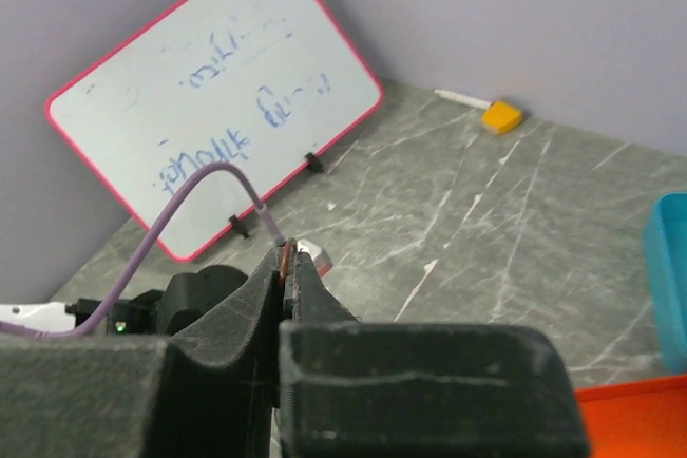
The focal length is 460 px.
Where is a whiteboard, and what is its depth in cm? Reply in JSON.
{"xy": [239, 84], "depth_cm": 68.0}
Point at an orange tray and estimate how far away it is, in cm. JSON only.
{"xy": [670, 418], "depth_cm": 41.4}
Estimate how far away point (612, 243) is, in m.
0.526
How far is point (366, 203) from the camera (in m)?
0.672
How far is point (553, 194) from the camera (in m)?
0.586
